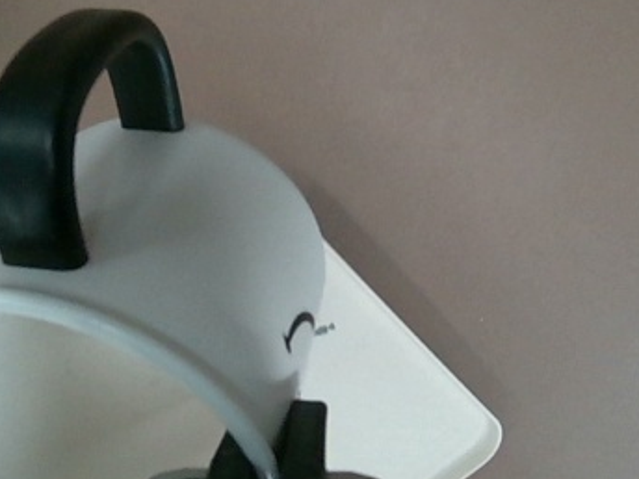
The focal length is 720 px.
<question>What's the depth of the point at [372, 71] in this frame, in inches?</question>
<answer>15.9 in or so.</answer>
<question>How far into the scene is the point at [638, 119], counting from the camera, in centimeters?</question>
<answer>About 46.4 cm from the camera.</answer>
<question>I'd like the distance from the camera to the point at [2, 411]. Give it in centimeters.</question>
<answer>Depth: 18.7 cm.</answer>
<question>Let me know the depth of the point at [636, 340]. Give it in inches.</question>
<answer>The point at [636, 340] sits about 22.3 in away.</answer>
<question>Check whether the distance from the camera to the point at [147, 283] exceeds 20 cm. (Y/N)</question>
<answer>N</answer>
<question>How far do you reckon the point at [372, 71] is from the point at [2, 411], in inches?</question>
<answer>Around 11.1 in, point to point.</answer>
